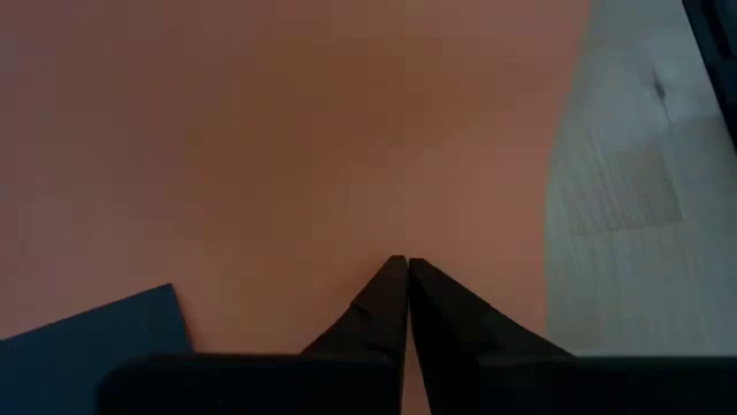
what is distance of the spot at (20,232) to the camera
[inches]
Its depth is about 3.9 inches.
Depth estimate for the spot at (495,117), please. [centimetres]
12.7 centimetres from the camera.
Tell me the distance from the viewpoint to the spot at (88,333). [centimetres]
Close to 9.5 centimetres.
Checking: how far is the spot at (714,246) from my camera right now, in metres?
About 0.126 metres.
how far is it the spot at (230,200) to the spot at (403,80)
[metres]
Best guess: 0.068 metres.
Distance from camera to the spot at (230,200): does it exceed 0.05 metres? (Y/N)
Y
